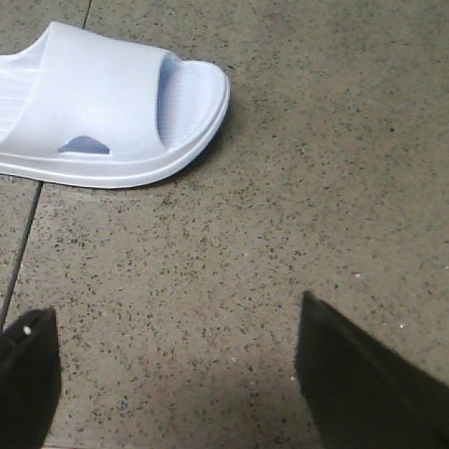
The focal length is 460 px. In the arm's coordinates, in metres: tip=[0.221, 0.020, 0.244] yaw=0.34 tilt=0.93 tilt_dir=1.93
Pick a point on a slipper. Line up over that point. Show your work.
Slipper: at (86, 109)
Going straight down, the gripper lands at: (187, 426)
Offset right in the picture ≈ -0.054 m
Offset up in the picture ≈ 0.168 m
Picture right, in the arm's axes = (cos(yaw), sin(yaw)) = (cos(0.34), sin(0.34)) = (0.943, 0.333)
Picture up, in the arm's axes = (-sin(yaw), cos(yaw)) = (-0.333, 0.943)
Move = offset right * picture right + offset up * picture up = -0.054 * (0.943, 0.333) + 0.168 * (-0.333, 0.943) = (-0.107, 0.140) m
Target = tip + move = (0.221, 0.020) + (-0.107, 0.140) = (0.114, 0.160) m
Distance to move = sqrt((-0.107)^2 + 0.140^2) = 0.176 m
Lined up already (within 0.02 m)? 0.176 >= 0.02, so no
